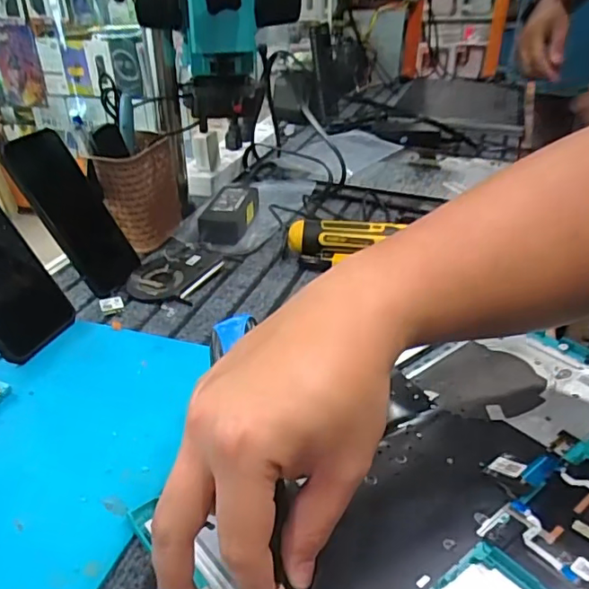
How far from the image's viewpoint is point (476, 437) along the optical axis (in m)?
0.367

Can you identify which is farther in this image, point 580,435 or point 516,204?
point 580,435

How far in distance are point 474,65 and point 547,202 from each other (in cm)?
178.9

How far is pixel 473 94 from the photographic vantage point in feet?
3.911

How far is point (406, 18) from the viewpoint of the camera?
1412 mm

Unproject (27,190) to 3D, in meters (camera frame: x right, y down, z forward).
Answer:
(-0.249, -0.095, 0.503)

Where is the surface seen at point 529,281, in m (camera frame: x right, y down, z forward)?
(0.122, -0.006, 0.298)

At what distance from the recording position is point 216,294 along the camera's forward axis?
1.750 feet

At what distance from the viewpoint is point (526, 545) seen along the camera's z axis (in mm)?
299

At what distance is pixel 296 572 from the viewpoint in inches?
9.74

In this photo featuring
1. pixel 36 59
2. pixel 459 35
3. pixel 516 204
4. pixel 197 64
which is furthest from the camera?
pixel 36 59

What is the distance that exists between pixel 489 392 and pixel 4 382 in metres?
0.368

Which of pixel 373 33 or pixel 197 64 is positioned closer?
pixel 197 64

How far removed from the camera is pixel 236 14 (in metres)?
0.471

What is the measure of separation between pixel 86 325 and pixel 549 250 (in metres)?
0.371

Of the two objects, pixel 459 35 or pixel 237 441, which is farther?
pixel 459 35

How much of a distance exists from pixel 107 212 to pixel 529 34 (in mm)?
756

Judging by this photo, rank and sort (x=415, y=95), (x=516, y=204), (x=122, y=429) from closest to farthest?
1. (x=516, y=204)
2. (x=122, y=429)
3. (x=415, y=95)

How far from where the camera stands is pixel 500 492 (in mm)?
328

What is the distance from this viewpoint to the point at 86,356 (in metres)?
0.442

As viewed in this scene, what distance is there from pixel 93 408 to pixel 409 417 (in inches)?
9.04

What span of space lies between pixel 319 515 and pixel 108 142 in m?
0.458

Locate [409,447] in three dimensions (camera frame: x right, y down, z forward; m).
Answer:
(0.075, 0.101, 0.356)
